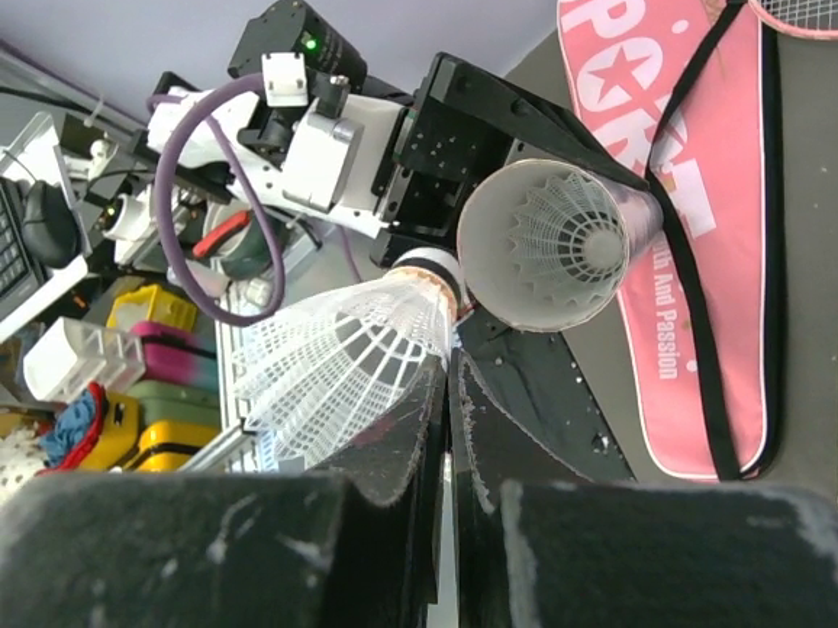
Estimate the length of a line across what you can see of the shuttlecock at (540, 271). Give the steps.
Physical span ≈ 7.0 cm
Opposite edges: (519, 328), (580, 170)
Span in pixels = √((580 - 519)² + (328 - 170)²) = 169 px
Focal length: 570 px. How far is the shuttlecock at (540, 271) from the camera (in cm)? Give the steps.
Distance = focal length · physical span / span in pixels = 570 · 7.0 / 169 = 23.6 cm
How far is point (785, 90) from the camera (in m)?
0.541
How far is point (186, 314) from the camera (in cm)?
235.4
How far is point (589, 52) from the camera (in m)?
0.692
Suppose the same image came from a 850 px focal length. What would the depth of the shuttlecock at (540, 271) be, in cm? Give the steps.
Distance = focal length · physical span / span in pixels = 850 · 7.0 / 169 = 35.2 cm
